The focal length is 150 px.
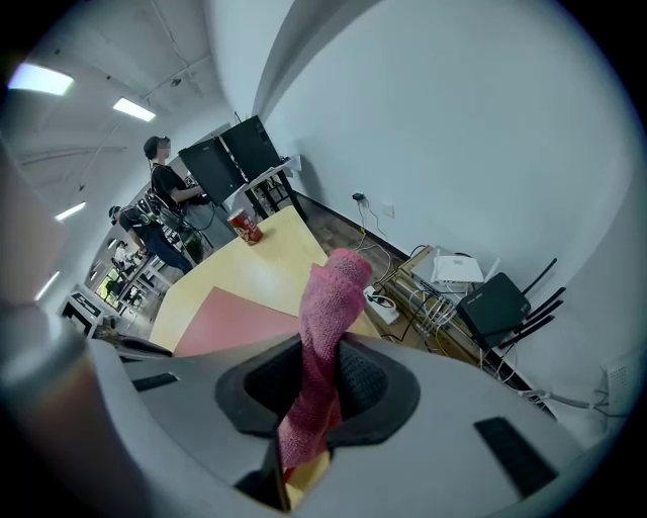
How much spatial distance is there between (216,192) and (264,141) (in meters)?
0.629

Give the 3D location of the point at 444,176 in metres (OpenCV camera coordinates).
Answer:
(0.466, -0.295, 0.452)

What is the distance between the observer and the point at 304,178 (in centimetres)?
184.6

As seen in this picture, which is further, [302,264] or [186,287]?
[186,287]

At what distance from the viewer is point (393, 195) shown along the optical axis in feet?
2.519

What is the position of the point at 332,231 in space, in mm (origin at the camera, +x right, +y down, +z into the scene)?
(108, -243, 1590)

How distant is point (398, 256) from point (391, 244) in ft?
0.335

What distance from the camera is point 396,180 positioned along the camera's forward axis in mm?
684

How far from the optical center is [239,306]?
0.199 m

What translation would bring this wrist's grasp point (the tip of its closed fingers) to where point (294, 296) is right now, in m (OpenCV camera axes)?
(-0.033, 0.010, 0.111)

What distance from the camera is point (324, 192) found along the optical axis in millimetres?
1603

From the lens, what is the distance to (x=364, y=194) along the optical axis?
1.004 meters

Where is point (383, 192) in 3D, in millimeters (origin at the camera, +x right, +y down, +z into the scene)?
(362, -360, 824)

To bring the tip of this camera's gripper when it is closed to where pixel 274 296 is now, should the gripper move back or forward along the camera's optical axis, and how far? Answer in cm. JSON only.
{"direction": "forward", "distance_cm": 12.6}

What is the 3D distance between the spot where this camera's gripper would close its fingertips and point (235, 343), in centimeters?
12.9

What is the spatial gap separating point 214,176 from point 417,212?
1354 millimetres

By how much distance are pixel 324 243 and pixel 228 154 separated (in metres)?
1.201

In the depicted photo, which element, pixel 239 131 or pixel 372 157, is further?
pixel 239 131

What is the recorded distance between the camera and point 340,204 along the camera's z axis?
1428mm

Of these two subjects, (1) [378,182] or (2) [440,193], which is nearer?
(2) [440,193]

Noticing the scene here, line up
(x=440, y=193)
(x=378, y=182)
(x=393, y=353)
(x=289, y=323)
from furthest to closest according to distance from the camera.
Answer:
(x=378, y=182)
(x=440, y=193)
(x=289, y=323)
(x=393, y=353)

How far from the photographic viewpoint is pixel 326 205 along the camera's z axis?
1777 mm

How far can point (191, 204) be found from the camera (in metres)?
1.047

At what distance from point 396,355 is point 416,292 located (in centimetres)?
61.4

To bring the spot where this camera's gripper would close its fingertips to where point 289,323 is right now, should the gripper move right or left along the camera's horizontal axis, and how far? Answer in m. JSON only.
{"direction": "left", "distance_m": 0.028}

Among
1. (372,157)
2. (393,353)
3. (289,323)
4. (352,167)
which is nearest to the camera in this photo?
(393,353)

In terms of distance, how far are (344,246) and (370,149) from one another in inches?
32.91
